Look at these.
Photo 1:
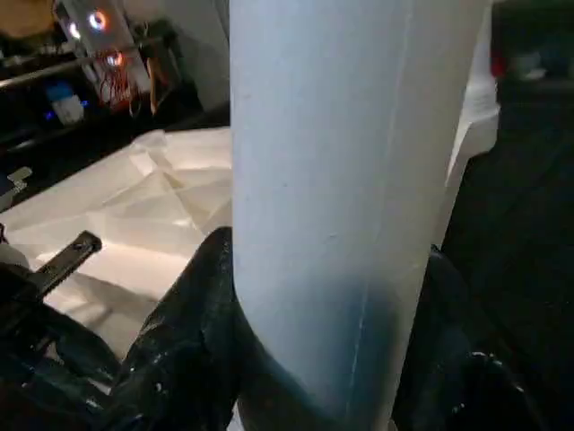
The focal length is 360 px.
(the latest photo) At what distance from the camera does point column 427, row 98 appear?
0.048 m.
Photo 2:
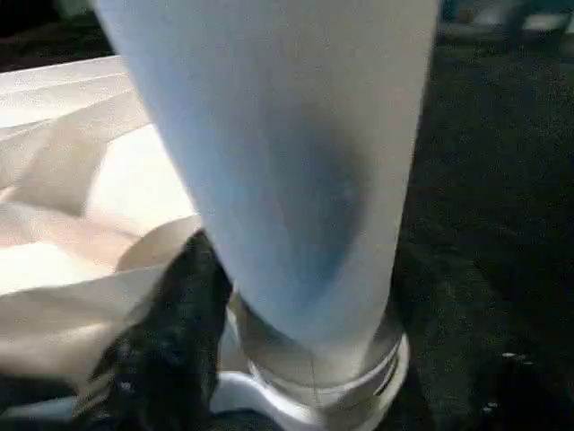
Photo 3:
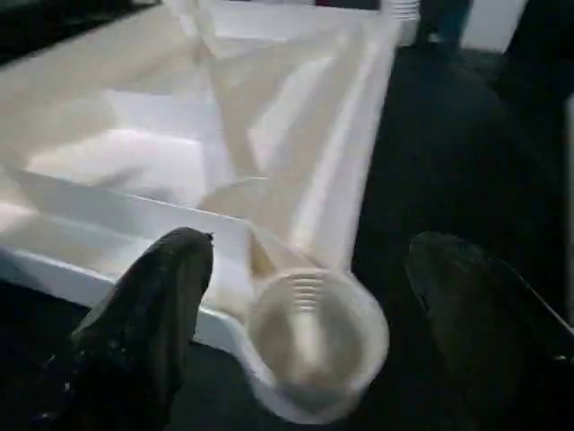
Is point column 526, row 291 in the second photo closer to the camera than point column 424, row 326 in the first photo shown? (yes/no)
No.
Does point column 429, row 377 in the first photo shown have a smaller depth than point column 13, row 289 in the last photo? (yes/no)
Yes.
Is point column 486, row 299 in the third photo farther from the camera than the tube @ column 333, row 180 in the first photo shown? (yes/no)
Yes.
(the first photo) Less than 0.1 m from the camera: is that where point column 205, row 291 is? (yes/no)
Yes.
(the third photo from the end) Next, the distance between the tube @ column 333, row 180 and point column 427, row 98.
0.017 m.
